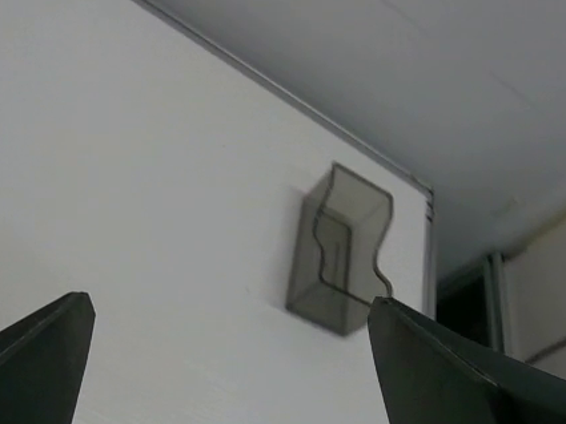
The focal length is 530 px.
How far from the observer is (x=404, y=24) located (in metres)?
0.680

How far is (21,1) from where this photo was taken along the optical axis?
20.90 inches

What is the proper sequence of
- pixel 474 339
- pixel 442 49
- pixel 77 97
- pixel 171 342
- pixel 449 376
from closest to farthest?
pixel 449 376, pixel 171 342, pixel 77 97, pixel 442 49, pixel 474 339

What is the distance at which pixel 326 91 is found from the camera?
75.8 cm

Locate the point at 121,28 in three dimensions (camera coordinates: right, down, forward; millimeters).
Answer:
(-186, -211, 597)

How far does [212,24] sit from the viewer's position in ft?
2.356

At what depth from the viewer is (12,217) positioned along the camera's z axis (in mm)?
395

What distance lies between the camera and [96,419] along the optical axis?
1.140 ft

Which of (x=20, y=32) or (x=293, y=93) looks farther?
(x=293, y=93)

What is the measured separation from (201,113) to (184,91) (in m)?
0.034

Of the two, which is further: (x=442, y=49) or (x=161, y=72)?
(x=442, y=49)

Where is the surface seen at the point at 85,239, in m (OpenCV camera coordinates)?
(-0.163, 0.023, 0.420)

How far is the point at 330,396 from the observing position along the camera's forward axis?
470mm

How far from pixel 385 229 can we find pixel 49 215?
333 mm

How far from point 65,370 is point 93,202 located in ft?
1.125

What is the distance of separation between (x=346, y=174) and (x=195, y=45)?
0.847ft

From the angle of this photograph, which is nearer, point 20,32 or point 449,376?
point 449,376

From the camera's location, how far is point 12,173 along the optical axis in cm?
41.6

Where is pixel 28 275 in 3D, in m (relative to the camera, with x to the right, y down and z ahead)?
(-0.191, 0.048, 0.376)

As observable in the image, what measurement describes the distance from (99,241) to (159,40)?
299 mm

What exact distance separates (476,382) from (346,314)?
1.333ft

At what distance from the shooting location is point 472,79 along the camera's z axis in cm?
71.1

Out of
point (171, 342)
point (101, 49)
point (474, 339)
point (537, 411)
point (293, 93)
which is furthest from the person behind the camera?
point (474, 339)
